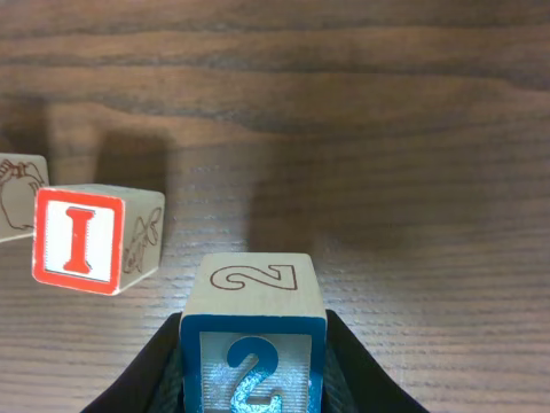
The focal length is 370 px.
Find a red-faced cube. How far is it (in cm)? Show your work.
Location: (97, 219)
Opposite edges: (36, 233), (159, 244)
Apparent size = √((159 − 36)² + (244 − 233)²) = 123 px
True size ≈ 3.9 cm
Depth = focal length × true size ÷ apparent size = 370 × 3.9 ÷ 123 = 11.7 cm
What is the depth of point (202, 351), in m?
0.075
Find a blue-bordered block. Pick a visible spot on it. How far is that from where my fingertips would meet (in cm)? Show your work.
Where the fingertips would meet: at (245, 341), depth ≈ 9.5 cm
Blue-bordered block: at (256, 303), depth ≈ 7.8 cm
Ahead = object depth − fingertip depth = 7.8 − 9.5 = -1.7 cm
Right of the fingertips ≈ 0.2 cm
Down from the fingertips ≈ -1.4 cm
Straight-line distance = √(ahead² + right² + down²) = √((-1.7)² + 0.2² + (-1.4)²) = 2.2 cm
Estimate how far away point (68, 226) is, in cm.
11.1
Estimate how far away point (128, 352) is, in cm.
14.5
